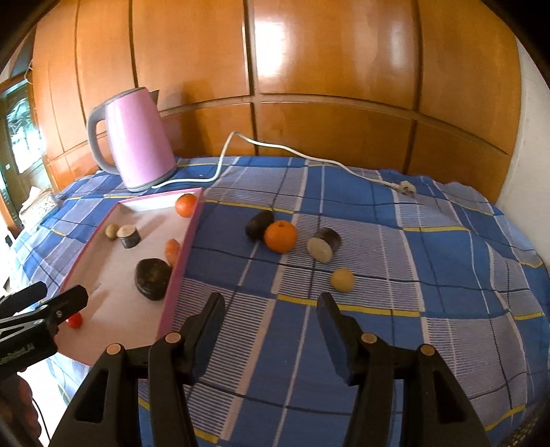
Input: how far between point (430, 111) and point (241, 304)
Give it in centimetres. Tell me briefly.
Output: Just about 54.8 cm.
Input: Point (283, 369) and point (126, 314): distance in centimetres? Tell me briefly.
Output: 17.8 cm
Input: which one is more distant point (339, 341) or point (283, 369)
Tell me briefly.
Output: Point (283, 369), by depth.
